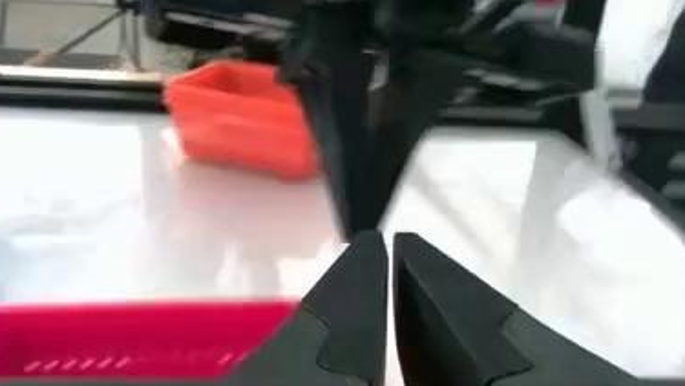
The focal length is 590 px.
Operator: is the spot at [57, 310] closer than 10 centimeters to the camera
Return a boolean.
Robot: False
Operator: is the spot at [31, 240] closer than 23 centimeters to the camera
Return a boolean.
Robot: False
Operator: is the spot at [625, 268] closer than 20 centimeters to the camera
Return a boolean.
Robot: False
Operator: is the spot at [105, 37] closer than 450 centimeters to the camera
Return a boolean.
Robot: True
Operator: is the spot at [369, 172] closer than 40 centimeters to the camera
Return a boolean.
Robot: True
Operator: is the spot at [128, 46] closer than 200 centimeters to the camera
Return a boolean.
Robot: True
